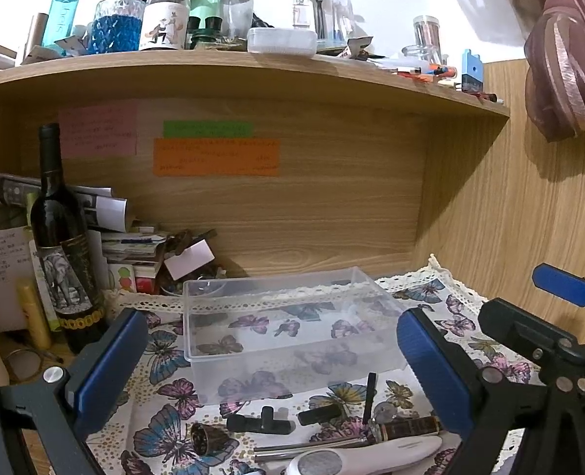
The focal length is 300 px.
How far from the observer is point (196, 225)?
1.613ft

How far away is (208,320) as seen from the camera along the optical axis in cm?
41.8

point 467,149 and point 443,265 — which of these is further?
point 443,265

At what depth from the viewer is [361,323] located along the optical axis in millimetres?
445

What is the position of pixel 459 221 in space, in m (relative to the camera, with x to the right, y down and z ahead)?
(0.313, -0.026, 0.500)

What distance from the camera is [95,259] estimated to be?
0.33 meters

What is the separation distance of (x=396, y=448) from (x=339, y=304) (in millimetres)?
299

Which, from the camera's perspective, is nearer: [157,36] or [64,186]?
[157,36]

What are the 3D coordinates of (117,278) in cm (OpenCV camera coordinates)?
(-24.0, 5.9, 36.4)

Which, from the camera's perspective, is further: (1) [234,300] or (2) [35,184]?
(1) [234,300]

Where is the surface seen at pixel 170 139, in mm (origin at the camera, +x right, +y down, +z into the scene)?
(-193, -156, 434)

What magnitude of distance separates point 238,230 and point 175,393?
0.994 ft

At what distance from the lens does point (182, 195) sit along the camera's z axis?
1.538 feet

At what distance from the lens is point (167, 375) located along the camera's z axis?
299 mm

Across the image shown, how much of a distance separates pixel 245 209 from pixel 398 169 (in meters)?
0.32

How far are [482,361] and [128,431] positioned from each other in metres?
0.42

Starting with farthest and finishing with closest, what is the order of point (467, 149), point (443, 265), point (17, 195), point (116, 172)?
point (443, 265) → point (467, 149) → point (116, 172) → point (17, 195)

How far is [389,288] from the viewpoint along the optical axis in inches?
21.36

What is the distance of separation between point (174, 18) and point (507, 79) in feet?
1.58

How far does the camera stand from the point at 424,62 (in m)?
0.33

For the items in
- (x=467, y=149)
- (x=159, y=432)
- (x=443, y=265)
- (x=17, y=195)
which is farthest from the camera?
(x=443, y=265)

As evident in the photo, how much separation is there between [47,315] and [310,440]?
366mm

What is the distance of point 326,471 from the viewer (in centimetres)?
18.1
